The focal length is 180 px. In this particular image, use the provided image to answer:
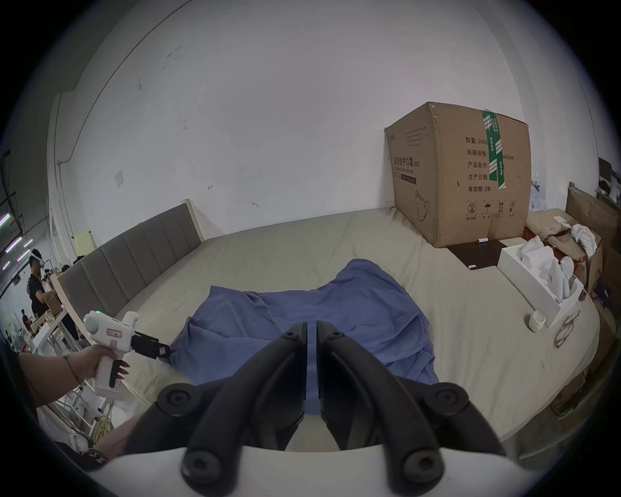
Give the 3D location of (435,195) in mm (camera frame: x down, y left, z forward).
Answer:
(-178, -421, 510)

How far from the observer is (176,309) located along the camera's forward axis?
54.8 centimetres

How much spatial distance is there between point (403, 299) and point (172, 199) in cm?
178.4

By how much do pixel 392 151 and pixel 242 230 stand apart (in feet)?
3.787

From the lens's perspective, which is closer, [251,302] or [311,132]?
[251,302]

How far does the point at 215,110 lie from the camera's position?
935 mm

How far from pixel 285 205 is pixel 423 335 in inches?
43.22

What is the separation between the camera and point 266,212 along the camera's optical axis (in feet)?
4.084

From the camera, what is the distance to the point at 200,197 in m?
1.254

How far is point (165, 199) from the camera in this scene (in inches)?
51.11

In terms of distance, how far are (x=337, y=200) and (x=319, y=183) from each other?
157 mm

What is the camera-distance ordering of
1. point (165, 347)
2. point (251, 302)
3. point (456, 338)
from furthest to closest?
point (251, 302) → point (165, 347) → point (456, 338)

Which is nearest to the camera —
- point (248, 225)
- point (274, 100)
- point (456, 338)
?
point (456, 338)

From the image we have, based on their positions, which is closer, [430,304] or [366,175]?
[430,304]

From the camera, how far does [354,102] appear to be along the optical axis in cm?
84.8

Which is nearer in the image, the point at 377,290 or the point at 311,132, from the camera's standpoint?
the point at 377,290

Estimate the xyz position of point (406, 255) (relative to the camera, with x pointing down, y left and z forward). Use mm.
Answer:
(24, -321, 563)

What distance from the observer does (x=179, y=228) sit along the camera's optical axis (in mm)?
1147

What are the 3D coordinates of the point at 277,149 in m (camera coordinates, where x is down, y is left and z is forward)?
(-0.629, 0.211, 1.043)

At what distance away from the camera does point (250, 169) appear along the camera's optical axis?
1120 millimetres

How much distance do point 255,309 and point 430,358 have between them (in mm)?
429

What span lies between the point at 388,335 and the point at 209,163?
1442 mm

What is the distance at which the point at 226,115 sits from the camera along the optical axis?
95.6 centimetres
